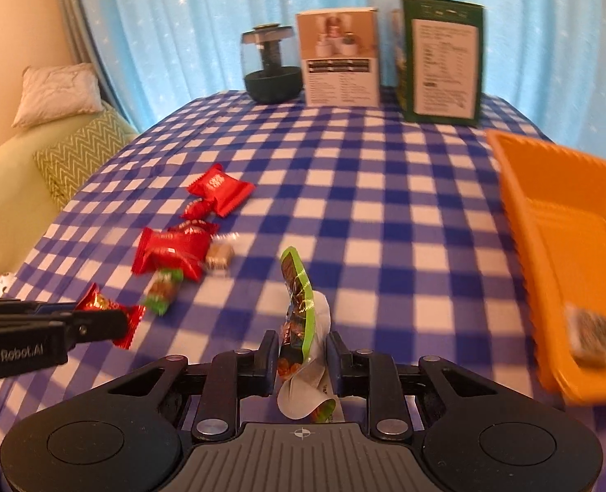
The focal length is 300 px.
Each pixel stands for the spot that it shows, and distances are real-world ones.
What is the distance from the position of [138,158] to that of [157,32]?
2.751 ft

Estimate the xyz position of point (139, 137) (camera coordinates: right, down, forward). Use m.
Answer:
(-0.347, -0.237, 0.565)

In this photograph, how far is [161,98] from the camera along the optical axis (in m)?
1.113

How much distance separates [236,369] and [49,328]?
9.6 cm

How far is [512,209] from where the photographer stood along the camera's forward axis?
0.220 m

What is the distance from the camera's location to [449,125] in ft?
1.361

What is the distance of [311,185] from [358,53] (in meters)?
0.297

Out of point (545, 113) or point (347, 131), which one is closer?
point (347, 131)

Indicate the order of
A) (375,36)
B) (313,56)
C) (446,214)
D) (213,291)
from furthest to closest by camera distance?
1. (313,56)
2. (375,36)
3. (446,214)
4. (213,291)

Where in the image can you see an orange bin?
(570, 243)

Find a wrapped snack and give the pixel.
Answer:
[598,338]

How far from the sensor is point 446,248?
9.42 inches

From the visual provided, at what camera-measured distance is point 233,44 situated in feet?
2.676

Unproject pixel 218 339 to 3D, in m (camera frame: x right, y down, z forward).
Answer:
(-0.060, 0.065, 0.204)

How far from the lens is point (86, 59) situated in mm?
1046

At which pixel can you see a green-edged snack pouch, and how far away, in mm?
(299, 309), 138 mm

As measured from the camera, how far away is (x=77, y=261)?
0.292 m

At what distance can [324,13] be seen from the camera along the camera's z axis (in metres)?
0.405

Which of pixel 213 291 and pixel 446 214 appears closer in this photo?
pixel 213 291

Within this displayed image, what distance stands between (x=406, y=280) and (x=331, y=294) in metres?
0.058
